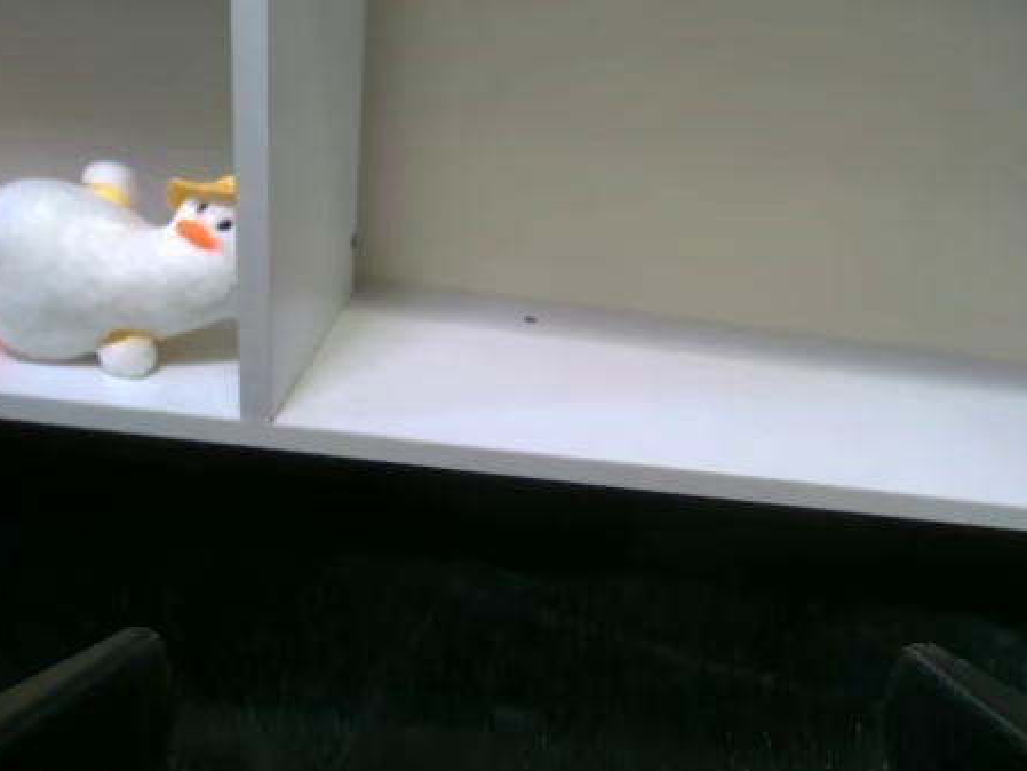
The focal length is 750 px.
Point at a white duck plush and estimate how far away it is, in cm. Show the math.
Location: (92, 282)
Endpoints: (25, 356), (45, 178)
Size in the image = sqrt((45 - 25)^2 + (356 - 178)^2) = 179 px
Physical size ≈ 7.3 cm
Depth = focal length * physical size / size in the image = 750 * 7.3 / 179 = 30.6 cm
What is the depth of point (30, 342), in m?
0.31
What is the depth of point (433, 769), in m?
0.27
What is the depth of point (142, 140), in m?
0.41
